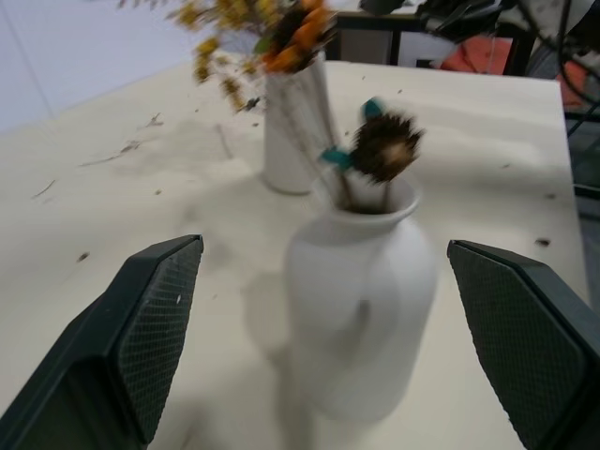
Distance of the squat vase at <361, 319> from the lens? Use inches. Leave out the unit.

6.1

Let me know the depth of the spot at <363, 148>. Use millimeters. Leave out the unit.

139

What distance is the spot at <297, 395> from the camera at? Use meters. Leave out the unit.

0.214

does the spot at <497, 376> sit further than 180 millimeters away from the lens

nope

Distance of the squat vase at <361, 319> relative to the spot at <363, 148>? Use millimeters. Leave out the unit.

70

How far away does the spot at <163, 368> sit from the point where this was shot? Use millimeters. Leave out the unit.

74

